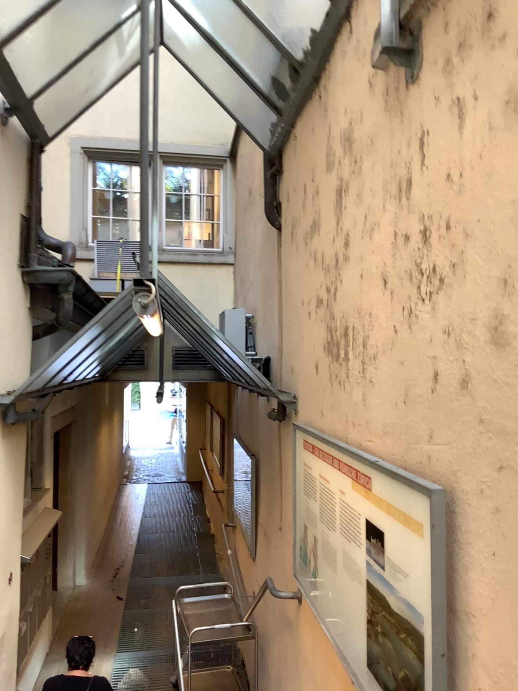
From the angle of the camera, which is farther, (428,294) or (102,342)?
(102,342)

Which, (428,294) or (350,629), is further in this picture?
(350,629)

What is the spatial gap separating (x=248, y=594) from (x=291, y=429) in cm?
202

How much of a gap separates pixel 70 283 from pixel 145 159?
2619 millimetres

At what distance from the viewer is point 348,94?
2.45 m

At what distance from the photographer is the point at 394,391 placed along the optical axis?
6.48 feet

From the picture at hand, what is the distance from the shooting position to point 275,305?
4449 millimetres

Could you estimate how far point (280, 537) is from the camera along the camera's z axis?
13.5 ft

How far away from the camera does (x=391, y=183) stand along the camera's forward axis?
6.56ft

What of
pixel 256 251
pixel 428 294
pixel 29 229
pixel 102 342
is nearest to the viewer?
pixel 428 294

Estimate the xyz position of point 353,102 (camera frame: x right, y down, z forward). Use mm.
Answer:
(386, -997, 2387)

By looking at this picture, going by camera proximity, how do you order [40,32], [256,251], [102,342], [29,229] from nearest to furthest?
[40,32], [29,229], [102,342], [256,251]

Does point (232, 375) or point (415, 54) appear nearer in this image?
point (415, 54)

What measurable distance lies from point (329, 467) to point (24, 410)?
226 centimetres

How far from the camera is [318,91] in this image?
3.01m

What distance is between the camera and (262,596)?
4.50 meters

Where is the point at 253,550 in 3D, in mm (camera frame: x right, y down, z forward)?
(-55, 1745, 4859)

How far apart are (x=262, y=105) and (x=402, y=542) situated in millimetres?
2857

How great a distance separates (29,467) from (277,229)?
2.43 metres

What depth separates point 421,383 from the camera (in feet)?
5.78

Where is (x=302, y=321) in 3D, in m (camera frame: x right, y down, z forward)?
(0.25, -0.13, 3.40)

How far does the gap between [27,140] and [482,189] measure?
306cm

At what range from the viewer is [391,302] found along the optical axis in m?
2.00
